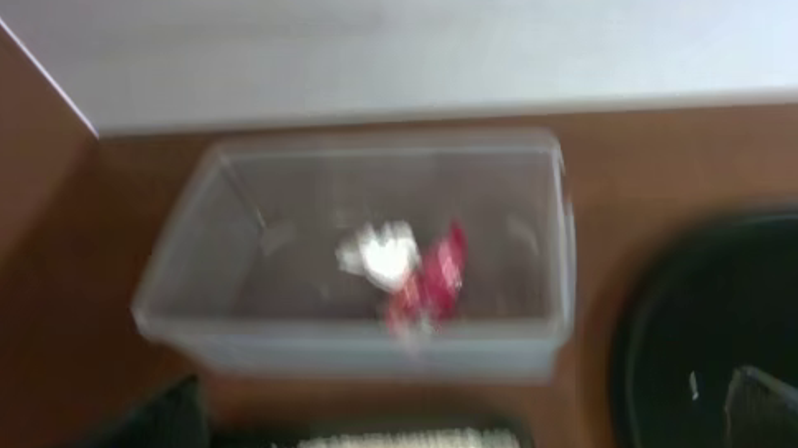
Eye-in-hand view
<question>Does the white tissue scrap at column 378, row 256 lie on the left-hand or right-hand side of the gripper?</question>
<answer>Hmm, left.</answer>
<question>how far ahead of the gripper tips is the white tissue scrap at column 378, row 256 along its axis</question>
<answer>33.3 centimeters or so.</answer>
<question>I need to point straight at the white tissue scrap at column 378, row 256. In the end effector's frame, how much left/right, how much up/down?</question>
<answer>Move the gripper 8.0 centimeters to the left and 17.1 centimeters down.</answer>
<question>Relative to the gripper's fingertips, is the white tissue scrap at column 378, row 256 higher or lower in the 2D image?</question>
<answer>In the 2D image, the white tissue scrap at column 378, row 256 appears higher than the gripper's fingertips.</answer>
